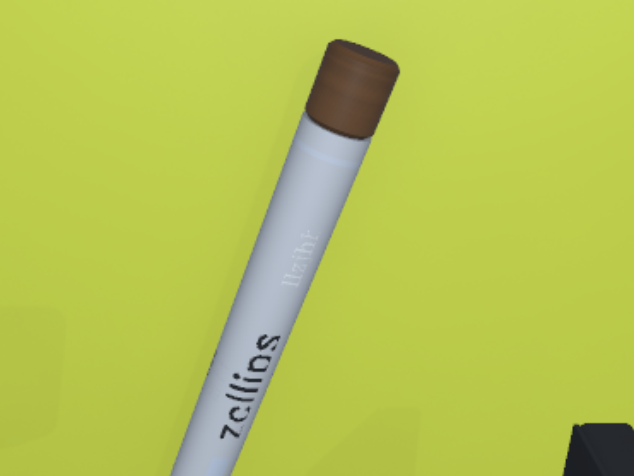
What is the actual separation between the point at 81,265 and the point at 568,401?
0.383 feet

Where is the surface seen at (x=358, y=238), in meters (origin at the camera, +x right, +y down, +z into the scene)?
(0.009, 0.000, 0.148)

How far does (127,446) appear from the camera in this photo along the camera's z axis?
0.567 feet

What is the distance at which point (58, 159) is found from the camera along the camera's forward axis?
142 millimetres

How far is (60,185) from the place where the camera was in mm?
145

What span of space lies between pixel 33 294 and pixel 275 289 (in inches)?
2.33

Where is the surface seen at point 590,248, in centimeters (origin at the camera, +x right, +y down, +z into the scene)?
(5.7, 0.2, 14.8)

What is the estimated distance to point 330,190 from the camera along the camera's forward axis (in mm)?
129

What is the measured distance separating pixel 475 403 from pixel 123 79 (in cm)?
10.7

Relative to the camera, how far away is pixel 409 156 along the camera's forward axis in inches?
5.53

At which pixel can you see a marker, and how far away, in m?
(279,273), 0.136 m

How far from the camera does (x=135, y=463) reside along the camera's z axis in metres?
0.17

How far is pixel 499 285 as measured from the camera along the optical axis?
0.15 metres

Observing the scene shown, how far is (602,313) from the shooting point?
6.06 inches
